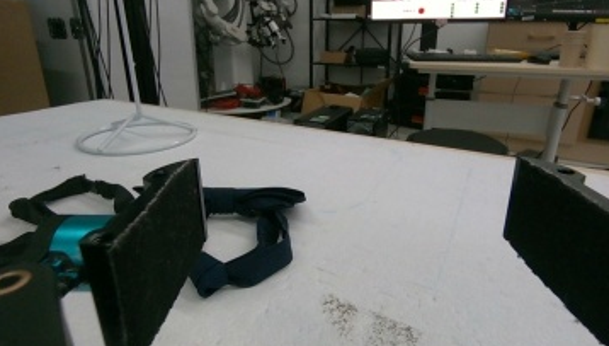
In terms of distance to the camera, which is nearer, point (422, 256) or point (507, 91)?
point (422, 256)

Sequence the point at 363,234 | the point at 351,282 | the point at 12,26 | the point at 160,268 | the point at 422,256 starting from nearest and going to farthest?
the point at 160,268 → the point at 351,282 → the point at 422,256 → the point at 363,234 → the point at 12,26

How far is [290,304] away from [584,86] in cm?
239.7

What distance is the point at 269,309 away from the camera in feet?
0.618

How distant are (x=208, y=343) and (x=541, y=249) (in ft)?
0.470

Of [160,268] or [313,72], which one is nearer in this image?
[160,268]

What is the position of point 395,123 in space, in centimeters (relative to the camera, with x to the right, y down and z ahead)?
(71.5, -38.7, 286.6)

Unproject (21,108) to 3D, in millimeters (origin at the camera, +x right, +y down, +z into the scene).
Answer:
(-1381, -316, 1828)

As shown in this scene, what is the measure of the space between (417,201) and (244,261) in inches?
6.28

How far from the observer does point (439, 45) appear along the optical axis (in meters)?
2.782

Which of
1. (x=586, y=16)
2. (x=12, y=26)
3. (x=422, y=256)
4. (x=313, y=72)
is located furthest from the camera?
(x=313, y=72)

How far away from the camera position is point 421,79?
8.695 feet

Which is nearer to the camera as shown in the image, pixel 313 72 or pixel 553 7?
pixel 553 7

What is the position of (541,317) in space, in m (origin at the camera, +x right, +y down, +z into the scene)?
(0.119, 0.072, 0.181)

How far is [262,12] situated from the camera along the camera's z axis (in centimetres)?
301.1

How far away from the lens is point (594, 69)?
1.188 meters

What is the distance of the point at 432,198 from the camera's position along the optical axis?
30.5 cm

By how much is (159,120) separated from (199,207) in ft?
1.559

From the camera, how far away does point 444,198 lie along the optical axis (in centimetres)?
30.5

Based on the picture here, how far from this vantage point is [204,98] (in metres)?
3.025

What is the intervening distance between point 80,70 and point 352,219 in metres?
2.247

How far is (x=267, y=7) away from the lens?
3.032 m

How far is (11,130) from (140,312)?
57.0cm
